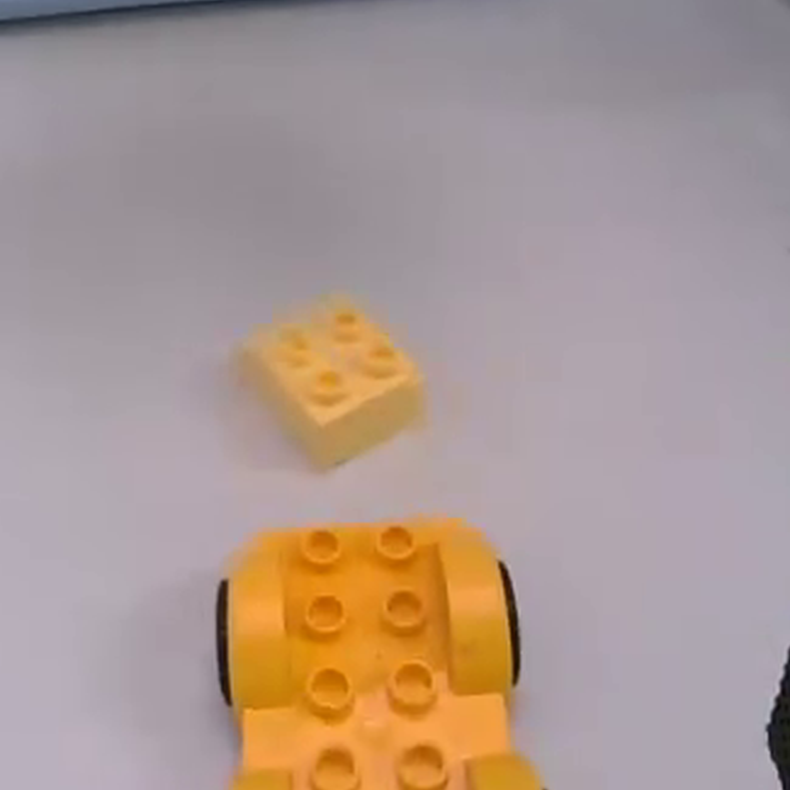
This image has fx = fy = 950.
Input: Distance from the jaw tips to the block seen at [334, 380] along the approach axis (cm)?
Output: 15.1 cm
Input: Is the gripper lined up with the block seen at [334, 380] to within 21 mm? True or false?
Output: false
